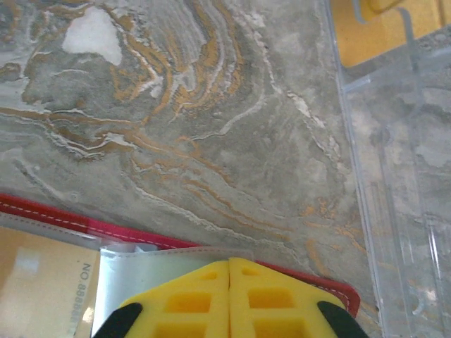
the tan card seen at column 35, row 282 in-plane TCP correction: 0.066 meters left, 0.003 meters down
lateral gap from the gripper to the pale grey-blue card seen at column 141, row 271: 0.031 meters left
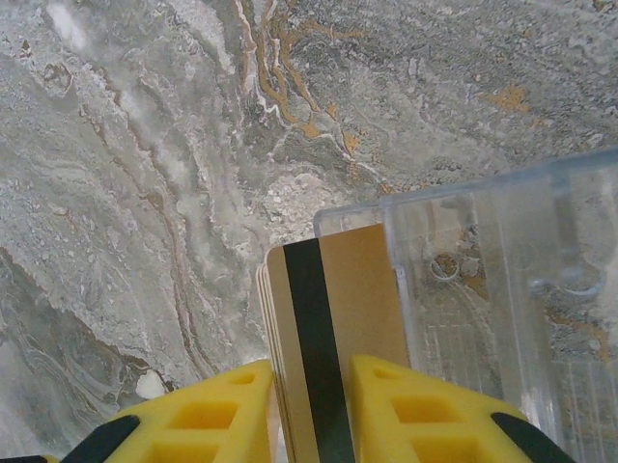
the tan card seen at column 338, row 289 in-plane TCP correction: 0.006 meters right, 0.020 meters up
